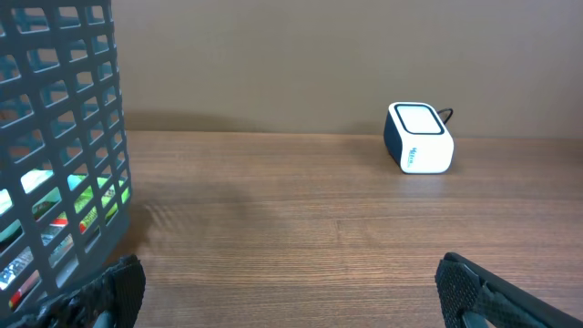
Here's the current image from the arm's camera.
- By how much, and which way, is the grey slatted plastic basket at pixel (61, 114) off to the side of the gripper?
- left by 16.5 centimeters
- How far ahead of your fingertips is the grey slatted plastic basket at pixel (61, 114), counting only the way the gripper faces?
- ~13.4 centimeters
